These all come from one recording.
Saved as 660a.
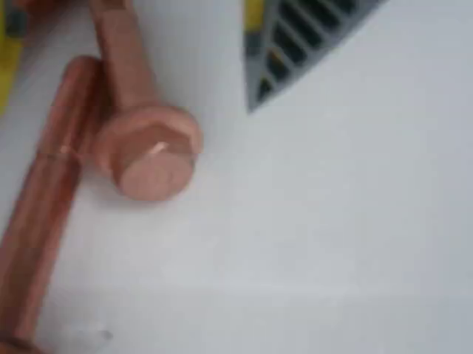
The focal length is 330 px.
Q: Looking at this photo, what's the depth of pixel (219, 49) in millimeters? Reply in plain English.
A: That's 145 mm.
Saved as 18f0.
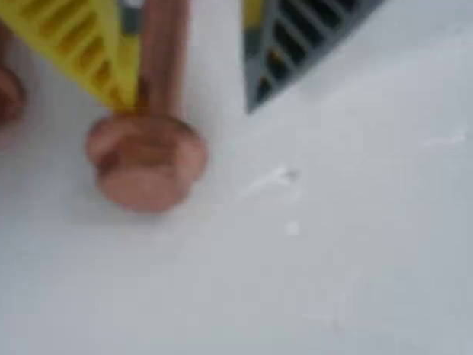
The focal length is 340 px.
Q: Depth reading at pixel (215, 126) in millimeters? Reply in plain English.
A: About 158 mm from the camera.
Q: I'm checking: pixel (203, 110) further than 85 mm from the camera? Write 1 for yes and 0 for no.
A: 1
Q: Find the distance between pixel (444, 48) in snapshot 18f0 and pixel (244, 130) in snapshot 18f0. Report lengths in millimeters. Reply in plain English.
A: Estimated: 98 mm.
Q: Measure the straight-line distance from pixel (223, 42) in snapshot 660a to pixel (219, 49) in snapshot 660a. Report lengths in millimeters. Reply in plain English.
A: Around 3 mm.
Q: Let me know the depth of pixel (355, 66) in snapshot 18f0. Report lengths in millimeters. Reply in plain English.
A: That's 156 mm.
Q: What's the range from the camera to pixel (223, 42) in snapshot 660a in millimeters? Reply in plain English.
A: That's 144 mm.
